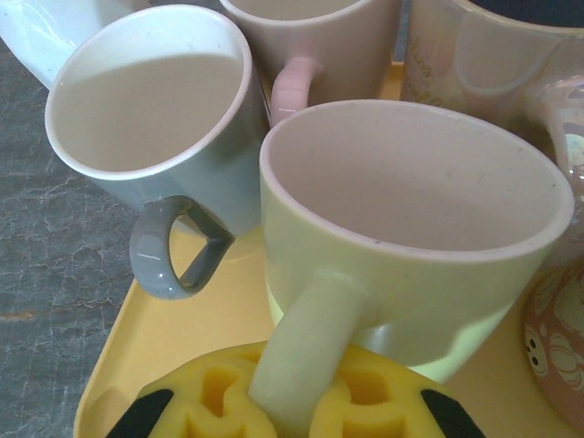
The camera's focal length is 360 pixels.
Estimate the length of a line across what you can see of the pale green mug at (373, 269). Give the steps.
Physical span ≈ 6.5 cm
Edge pixels: (265, 265), (531, 276)
Apparent span = √((531 − 265)² + (276 − 265)²) = 266 px
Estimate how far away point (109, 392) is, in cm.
18.6
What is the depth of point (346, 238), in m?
0.071
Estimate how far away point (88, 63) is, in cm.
14.6
